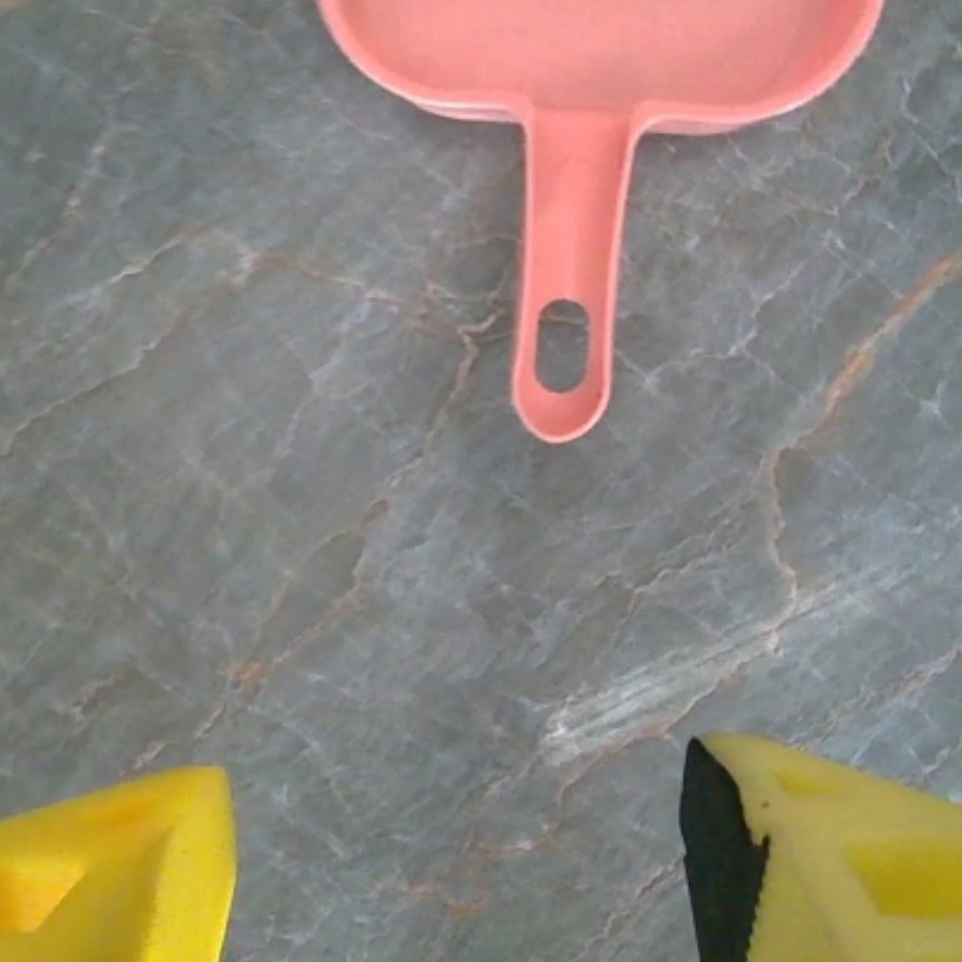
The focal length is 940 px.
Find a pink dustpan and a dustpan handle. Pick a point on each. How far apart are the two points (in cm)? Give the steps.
Pink dustpan: pixel (594, 8), depth ≈ 24.8 cm
Dustpan handle: pixel (579, 151), depth ≈ 23.3 cm
Gap in the image plane ≈ 4.3 cm
Depth gap = 24.8 − 23.3 = 1.5 cm
Distance = √(gap in the image plane² + depth gap²) = √(4.3² + 1.5²) = 4.6 cm
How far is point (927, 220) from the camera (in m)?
0.253
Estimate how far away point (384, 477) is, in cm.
27.6
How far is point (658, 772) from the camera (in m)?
0.283
